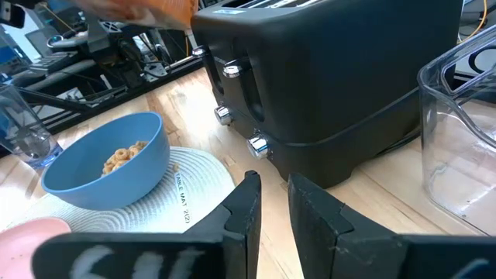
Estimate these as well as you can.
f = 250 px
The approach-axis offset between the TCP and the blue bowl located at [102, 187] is 13.1 centimeters.
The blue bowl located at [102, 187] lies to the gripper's left.
